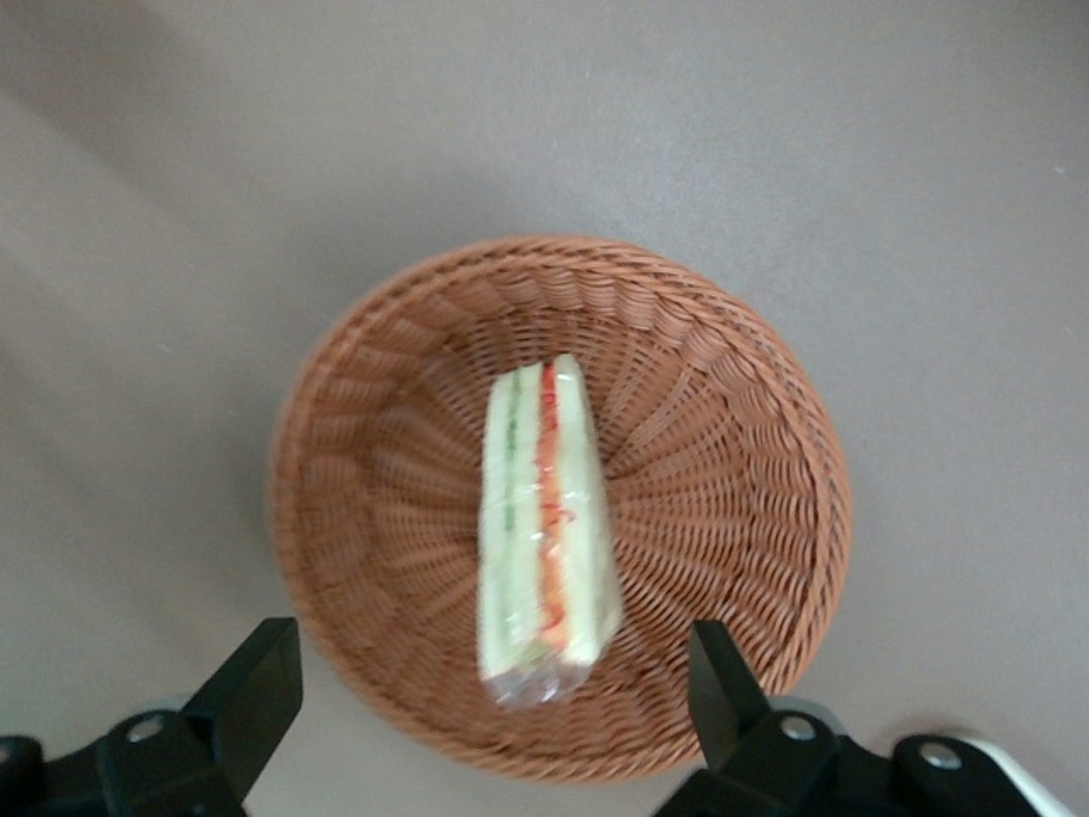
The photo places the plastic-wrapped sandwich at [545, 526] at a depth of 284 mm.
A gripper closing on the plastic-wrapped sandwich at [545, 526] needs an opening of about 58 mm.
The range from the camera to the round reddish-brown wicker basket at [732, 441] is 349 mm.
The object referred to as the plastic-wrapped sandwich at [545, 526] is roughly 154 mm long.
